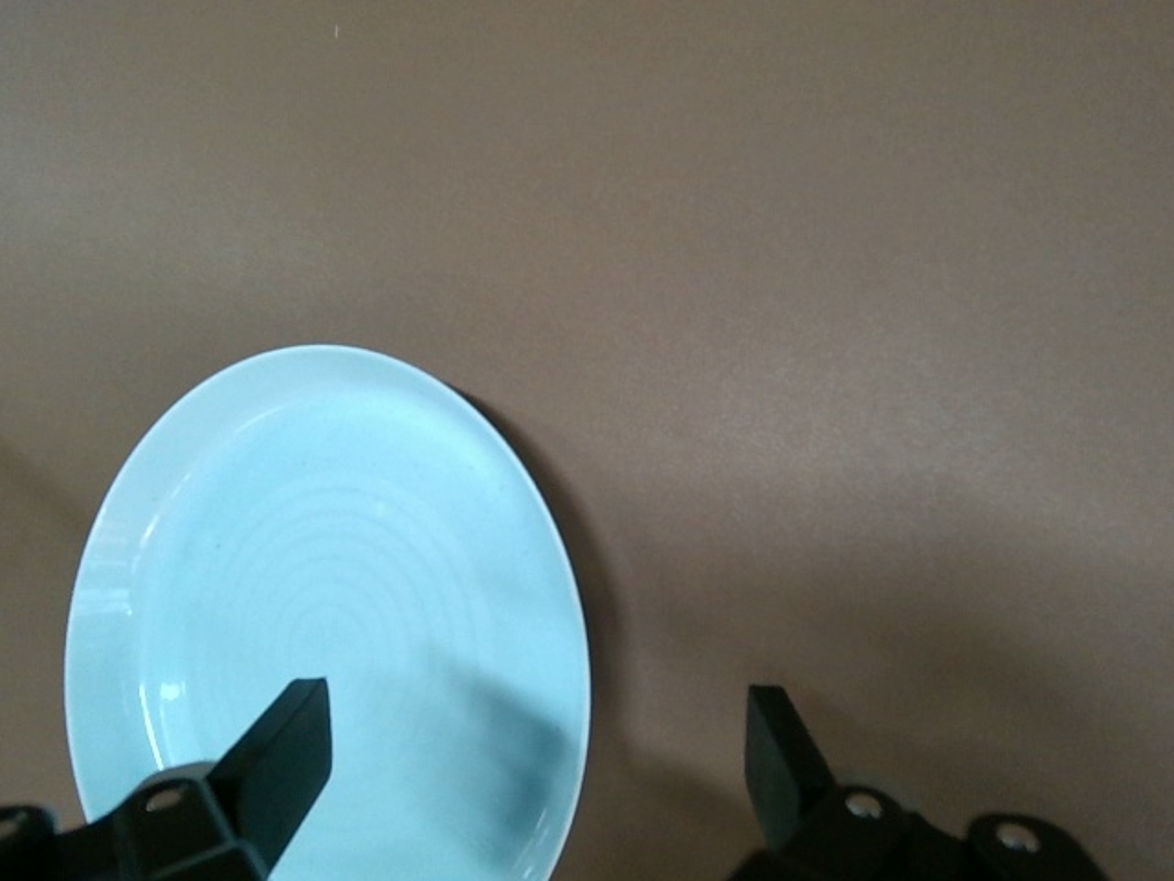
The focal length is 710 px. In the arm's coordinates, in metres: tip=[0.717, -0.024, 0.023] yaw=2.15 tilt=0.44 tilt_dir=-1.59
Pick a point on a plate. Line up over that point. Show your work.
Plate: at (320, 518)
Spot straight below the gripper: (566, 690)
Offset right in the image ≈ -0.084 m
Offset up in the image ≈ 0.045 m
Image right, in the arm's axes = (cos(yaw), sin(yaw)) = (cos(2.15), sin(2.15)) = (-0.547, 0.837)
Image up, in the arm's axes = (-sin(yaw), cos(yaw)) = (-0.837, -0.547)
Move = offset right · image right + offset up · image up = -0.084 · (-0.547, 0.837) + 0.045 · (-0.837, -0.547) = (0.008, -0.095) m
New position = tip + move = (0.717, -0.024) + (0.008, -0.095) = (0.725, -0.119) m
Length of the move = √(0.008² + (-0.095)²) = 0.095 m
Lined up before the move (within 0.02 m)? 0.095 ≥ 0.02, so no
